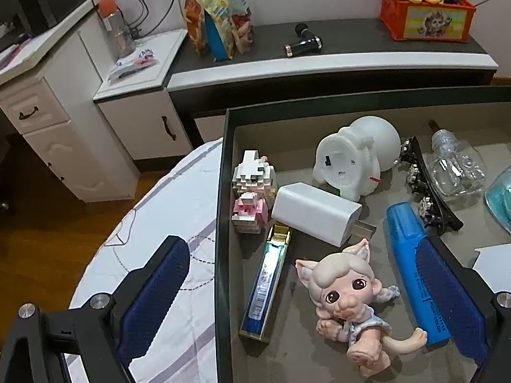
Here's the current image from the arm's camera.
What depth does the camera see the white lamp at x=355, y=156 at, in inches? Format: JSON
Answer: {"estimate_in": 7.7}
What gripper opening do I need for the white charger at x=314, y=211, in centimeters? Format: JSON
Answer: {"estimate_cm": 2.9}
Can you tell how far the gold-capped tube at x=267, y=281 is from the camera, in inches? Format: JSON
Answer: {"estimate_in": 6.6}
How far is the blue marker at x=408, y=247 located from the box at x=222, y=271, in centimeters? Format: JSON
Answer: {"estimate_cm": 11.8}
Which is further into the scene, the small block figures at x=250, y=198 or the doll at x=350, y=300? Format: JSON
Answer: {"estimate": "small block figures"}
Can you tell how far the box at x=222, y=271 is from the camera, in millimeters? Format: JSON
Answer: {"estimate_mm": 149}
